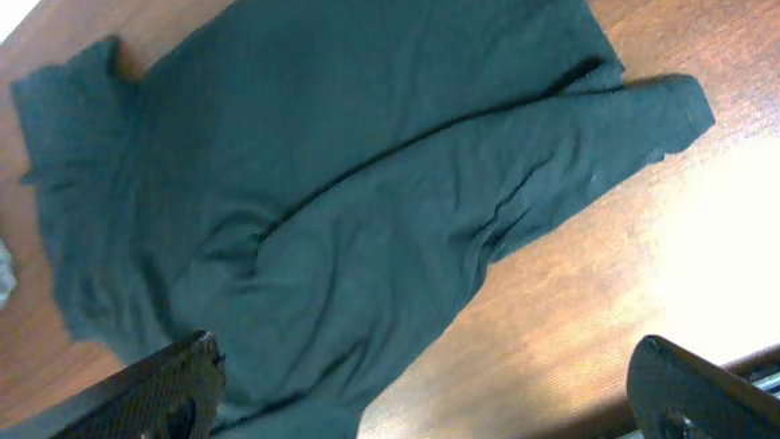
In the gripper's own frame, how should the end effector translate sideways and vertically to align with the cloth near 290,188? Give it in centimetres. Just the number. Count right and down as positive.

(-14.7, 11.5)

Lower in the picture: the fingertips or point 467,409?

point 467,409

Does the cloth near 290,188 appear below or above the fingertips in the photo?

above

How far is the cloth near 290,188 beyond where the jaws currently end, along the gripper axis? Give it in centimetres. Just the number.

35.3

